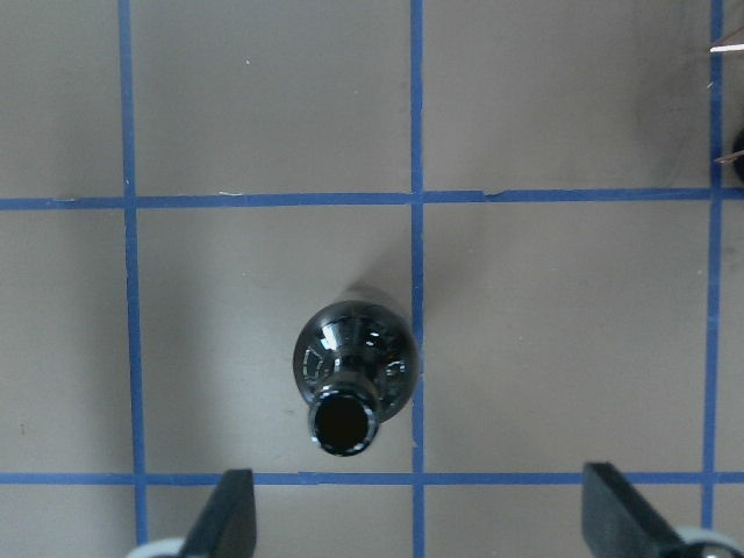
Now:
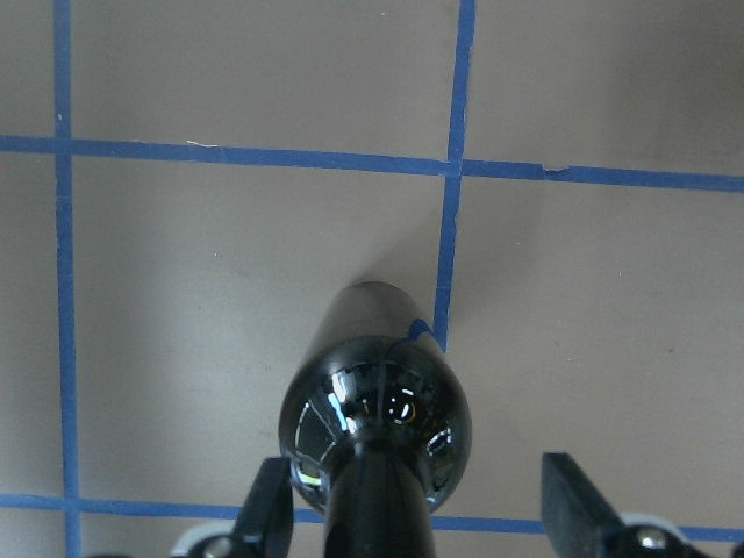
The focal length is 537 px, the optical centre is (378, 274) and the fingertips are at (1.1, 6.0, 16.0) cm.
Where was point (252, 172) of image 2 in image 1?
[268, 211]
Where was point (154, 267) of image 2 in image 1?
[198, 288]
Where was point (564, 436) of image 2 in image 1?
[524, 401]
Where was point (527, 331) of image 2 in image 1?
[485, 318]
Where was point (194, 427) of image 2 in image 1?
[233, 409]
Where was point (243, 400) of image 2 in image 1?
[270, 386]
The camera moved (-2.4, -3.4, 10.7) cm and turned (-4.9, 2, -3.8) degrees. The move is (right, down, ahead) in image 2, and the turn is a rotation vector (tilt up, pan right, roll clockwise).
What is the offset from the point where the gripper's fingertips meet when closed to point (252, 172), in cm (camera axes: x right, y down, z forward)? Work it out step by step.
In image 1: (268, 211)
Lens distortion: small
With the camera's turn undone = (268, 211) rotated by (4.9, -2, 3.8) degrees = (253, 155)
Disparity in y = 155 − 172 = -17 px
Pixels from centre = 155 − 274 = -119 px
Depth = (focal length × move down − pixels from centre × move ahead) ÷ disparity = (537 × (-3.4) − (-119) × 10.7) ÷ (-17) = (-1825.8 − (-1273.3)) ÷ (-17) = -552.5 ÷ (-17) = 32.5 cm
Right of the camera = (x − centre x) × depth ÷ focal length = (252 − 378) × 32.5 ÷ 537 = -7.6 cm
Down from the camera = (y − centre y) × depth ÷ focal length = (172 − 274) × 32.5 ÷ 537 = -6.2 cm
Offset = (right, down, depth) − fingertips = (-7.6, -6.2, 32.5) − (1.1, 6.0, 16.0) = (-8.7, -12.2, 16.5) cm
If I closed now, would that point be between the fingertips? no
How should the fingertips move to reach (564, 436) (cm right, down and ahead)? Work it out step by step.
In image 1: (524, 401)
Lens distortion: small
With the camera's turn undone = (524, 401) rotated by (4.9, -2, 3.8) degrees = (495, 361)
Disparity in y = 361 − 436 = -75 px
Pixels from centre = 361 − 274 = 87 px
Depth = (focal length × move down − pixels from centre × move ahead) ÷ disparity = (537 × (-3.4) − 87 × 10.7) ÷ (-75) = (-1825.8 − 930.9) ÷ (-75) = -2756.7 ÷ (-75) = 36.8 cm
Right of the camera = (x − centre x) × depth ÷ focal length = (564 − 378) × 36.8 ÷ 537 = 12.7 cm
Down from the camera = (y − centre y) × depth ÷ focal length = (436 − 274) × 36.8 ÷ 537 = 11.1 cm
Offset = (right, down, depth) − fingertips = (12.7, 11.1, 36.8) − (1.1, 6.0, 16.0) = (11.6, 5.1, 20.8) cm
If I closed now, would that point be between the fingertips? no
